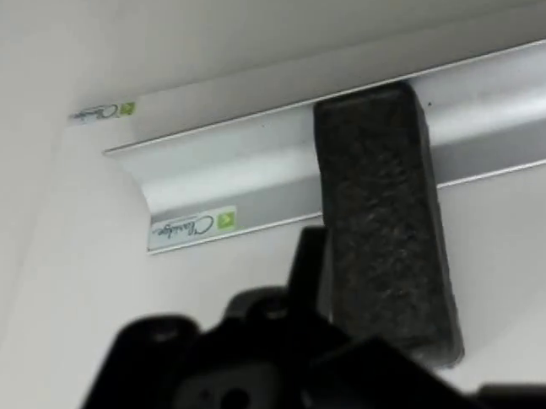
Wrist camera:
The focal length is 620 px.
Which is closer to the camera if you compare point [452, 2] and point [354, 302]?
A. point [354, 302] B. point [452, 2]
A.

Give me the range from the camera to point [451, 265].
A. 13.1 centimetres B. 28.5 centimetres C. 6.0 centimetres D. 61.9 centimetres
B.

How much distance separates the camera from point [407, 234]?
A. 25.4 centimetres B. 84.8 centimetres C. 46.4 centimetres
A.

